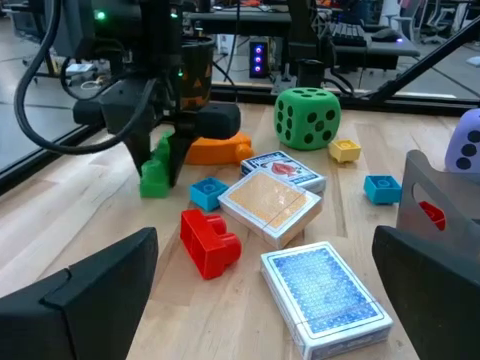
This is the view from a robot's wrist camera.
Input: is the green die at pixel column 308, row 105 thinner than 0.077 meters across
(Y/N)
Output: N
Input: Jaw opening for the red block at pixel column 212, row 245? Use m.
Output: The red block at pixel column 212, row 245: about 0.040 meters.
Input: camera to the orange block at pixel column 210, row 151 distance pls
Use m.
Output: 0.460 meters.
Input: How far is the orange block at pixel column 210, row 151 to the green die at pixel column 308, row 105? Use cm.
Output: Looks like 15.8 centimeters.
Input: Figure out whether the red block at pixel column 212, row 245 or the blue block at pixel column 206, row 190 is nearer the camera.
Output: Pretty sure it's the red block.
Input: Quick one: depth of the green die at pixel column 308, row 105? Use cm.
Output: Looks like 47.4 centimeters.
